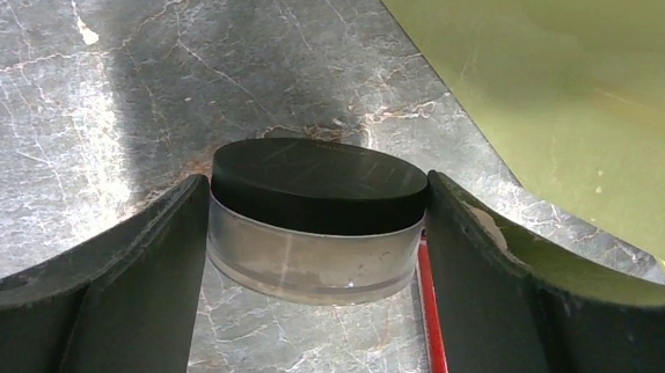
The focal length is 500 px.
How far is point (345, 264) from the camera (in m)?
0.123
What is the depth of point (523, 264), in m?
0.081
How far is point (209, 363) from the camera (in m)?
0.184
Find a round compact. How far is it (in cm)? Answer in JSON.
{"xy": [316, 207], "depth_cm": 11.9}
